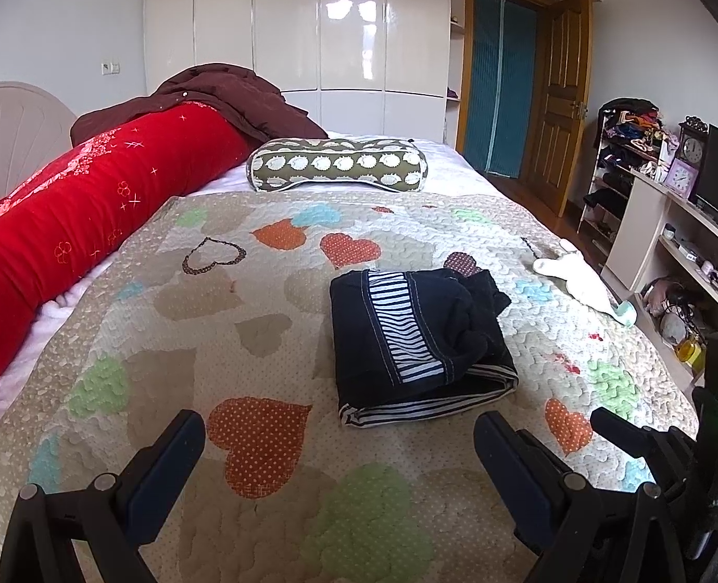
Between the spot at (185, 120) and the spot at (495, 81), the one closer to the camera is the spot at (185, 120).
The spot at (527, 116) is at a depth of 2589 millimeters.
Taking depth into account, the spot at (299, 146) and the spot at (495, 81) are 2810 millimeters apart.
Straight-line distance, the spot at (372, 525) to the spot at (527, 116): 3553 millimeters.
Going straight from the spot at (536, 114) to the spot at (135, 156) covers 3250 millimeters.
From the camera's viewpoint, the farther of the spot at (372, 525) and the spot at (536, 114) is the spot at (536, 114).
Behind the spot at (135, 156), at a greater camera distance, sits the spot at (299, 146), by 228 millimeters.
